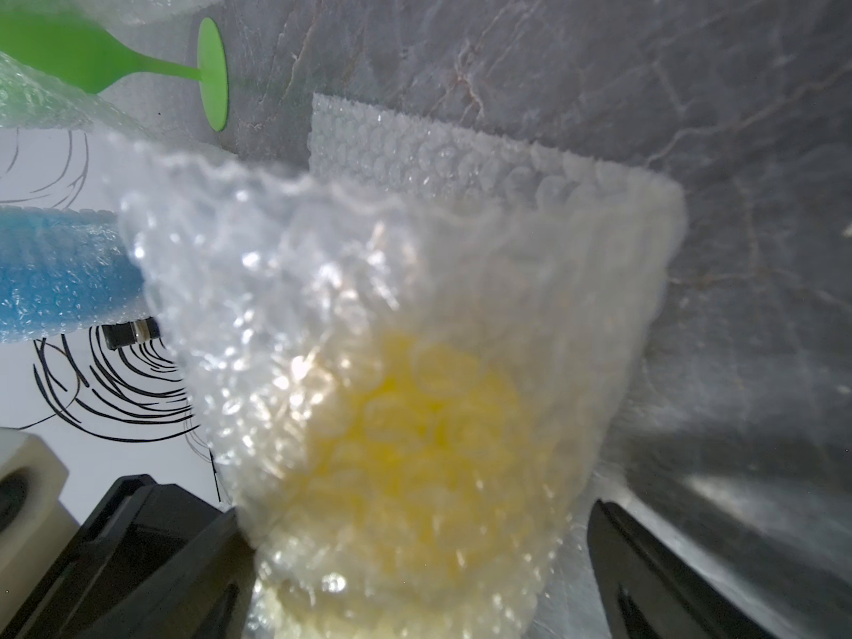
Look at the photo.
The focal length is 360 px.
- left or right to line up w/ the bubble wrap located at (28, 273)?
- left
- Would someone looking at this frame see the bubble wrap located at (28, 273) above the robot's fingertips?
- yes
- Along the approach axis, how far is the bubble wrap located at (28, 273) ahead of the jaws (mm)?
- 153 mm
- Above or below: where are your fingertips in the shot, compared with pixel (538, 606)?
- above
